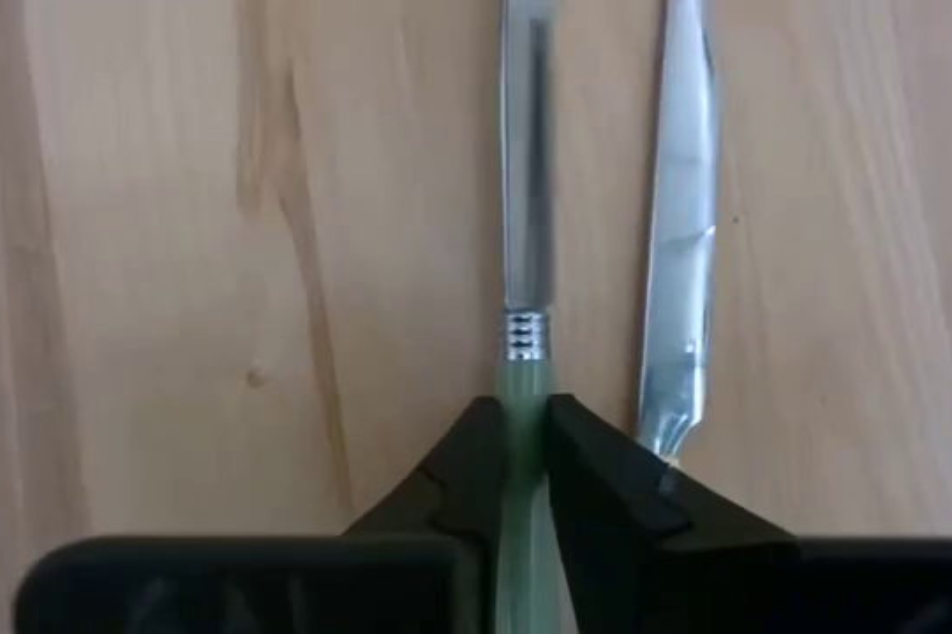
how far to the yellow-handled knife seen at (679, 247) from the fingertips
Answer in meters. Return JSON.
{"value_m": 0.046}
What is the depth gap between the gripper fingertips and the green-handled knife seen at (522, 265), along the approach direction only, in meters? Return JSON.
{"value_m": 0.007}
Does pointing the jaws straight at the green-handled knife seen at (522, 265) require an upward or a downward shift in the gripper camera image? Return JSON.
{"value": "up"}
